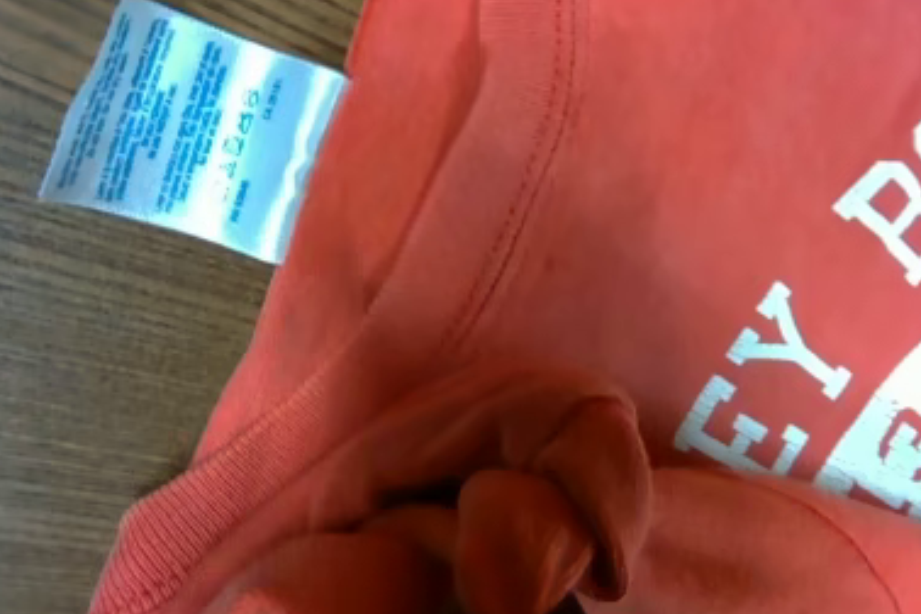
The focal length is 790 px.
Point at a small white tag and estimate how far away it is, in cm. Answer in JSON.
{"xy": [196, 118], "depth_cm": 12.9}
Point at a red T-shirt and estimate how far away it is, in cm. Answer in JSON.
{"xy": [819, 157], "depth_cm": 18.2}
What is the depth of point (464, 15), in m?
0.142
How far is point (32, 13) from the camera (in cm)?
11.6
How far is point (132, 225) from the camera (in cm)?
12.9
